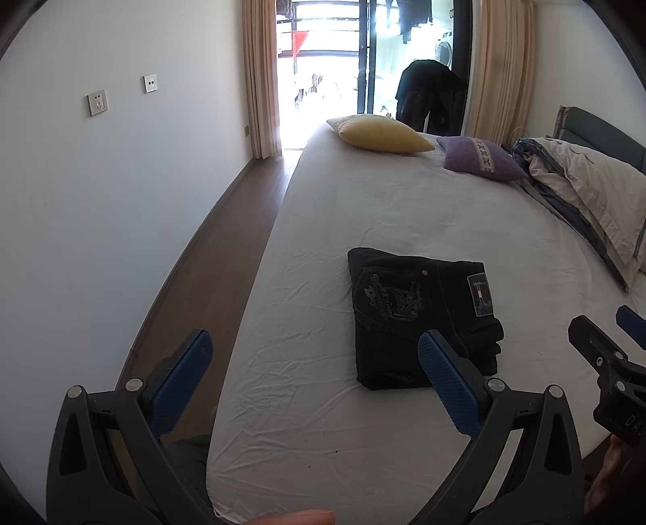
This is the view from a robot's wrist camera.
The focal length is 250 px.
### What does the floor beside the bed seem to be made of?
The floor seems to be made of brown wood or a wood-look laminate.

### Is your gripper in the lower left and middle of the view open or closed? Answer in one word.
Open

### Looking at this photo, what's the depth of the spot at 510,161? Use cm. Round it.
77

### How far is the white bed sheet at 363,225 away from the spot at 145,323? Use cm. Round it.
134

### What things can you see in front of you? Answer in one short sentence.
I can see a bed with a pale sheet, a folded black garment, a yellow pillow, a purple pillow, bunched-up bedding, curtains, wall outlets and gripper jaws with blue pads.

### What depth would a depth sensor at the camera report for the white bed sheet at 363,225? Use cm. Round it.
54

